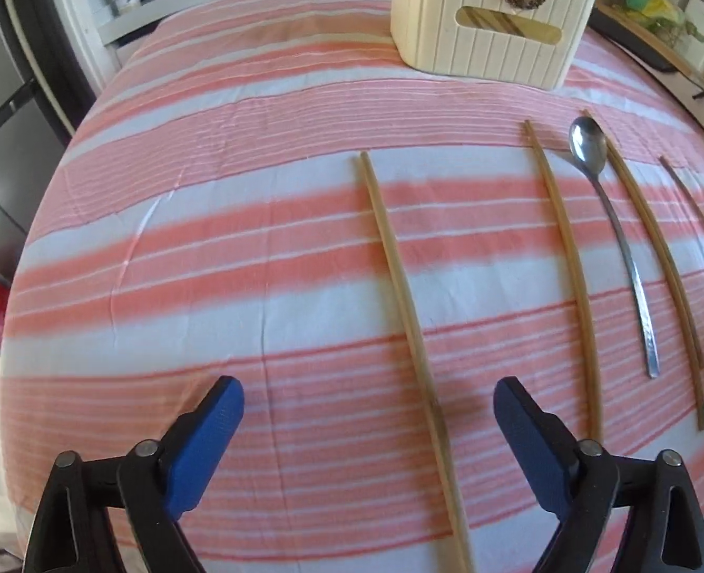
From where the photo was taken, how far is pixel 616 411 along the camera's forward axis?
105 millimetres

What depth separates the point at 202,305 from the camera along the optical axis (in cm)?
13.5

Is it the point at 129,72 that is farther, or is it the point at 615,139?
the point at 129,72

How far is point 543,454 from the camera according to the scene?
66 mm

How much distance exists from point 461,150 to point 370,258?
9.4 centimetres

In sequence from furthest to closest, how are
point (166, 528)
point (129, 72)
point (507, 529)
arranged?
point (129, 72)
point (507, 529)
point (166, 528)

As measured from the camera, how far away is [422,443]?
0.108 m

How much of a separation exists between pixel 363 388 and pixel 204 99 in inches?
9.53

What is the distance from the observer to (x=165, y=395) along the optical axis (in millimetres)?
117

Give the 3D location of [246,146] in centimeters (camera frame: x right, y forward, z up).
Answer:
(-6.5, 17.9, 8.5)

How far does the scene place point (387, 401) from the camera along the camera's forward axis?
4.57 inches

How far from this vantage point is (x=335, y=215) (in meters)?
0.154

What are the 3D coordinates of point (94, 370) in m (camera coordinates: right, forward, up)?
(-0.130, 0.121, -0.041)

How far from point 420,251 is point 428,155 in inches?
2.59

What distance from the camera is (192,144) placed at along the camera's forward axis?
7.27 inches

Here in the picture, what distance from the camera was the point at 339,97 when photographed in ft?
0.653

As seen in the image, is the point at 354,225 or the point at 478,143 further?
the point at 478,143

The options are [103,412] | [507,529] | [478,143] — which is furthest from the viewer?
[478,143]

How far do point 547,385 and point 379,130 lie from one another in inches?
6.55

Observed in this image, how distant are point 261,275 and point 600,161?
0.744 ft

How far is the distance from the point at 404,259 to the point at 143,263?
0.134 meters

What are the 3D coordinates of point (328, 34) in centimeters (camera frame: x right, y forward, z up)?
(-2.8, 25.5, 25.4)

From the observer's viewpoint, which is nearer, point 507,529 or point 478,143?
point 507,529
